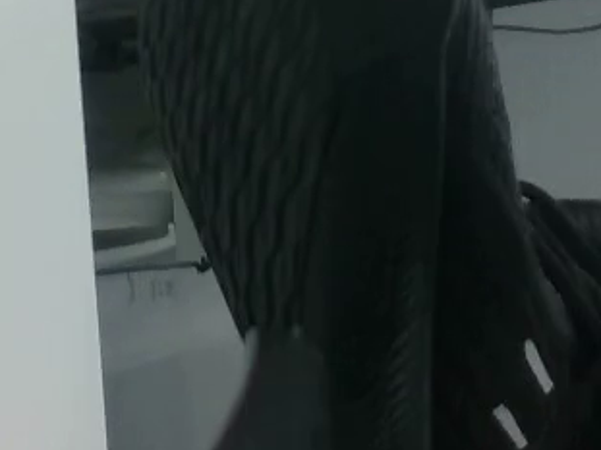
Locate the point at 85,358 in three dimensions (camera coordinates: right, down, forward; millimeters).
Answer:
(-138, 86, 752)

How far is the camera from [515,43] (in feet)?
7.203

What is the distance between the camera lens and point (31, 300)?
2.165ft

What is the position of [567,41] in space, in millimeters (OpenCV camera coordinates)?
(484, -337, 2195)

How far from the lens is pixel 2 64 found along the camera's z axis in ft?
2.111

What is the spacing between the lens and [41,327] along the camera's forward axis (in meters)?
0.672

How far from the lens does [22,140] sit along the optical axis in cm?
66.2

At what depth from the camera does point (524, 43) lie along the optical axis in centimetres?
219.6

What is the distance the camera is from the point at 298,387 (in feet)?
0.319

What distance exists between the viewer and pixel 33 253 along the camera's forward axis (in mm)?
666

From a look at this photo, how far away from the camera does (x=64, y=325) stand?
716 millimetres
